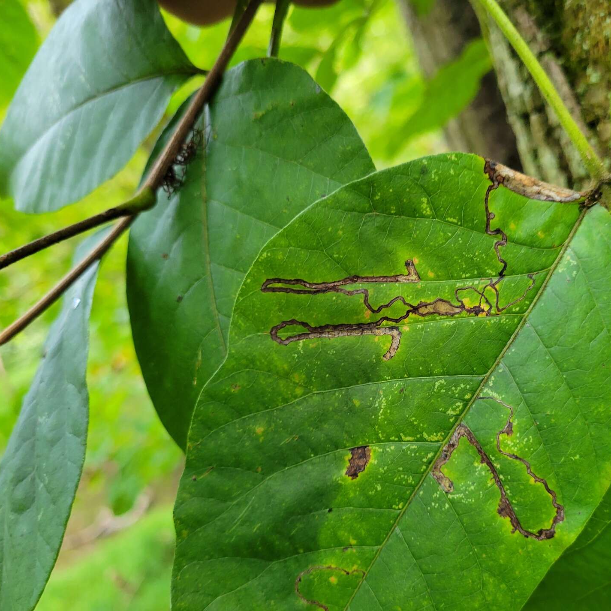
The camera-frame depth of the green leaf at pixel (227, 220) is 0.13 m.
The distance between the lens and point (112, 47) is 0.15 m.
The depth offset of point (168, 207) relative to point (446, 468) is 0.04 m.
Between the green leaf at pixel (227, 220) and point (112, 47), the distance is 0.06 m.
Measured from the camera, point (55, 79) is 0.16 m away.
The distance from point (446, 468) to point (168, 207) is 0.08 m.
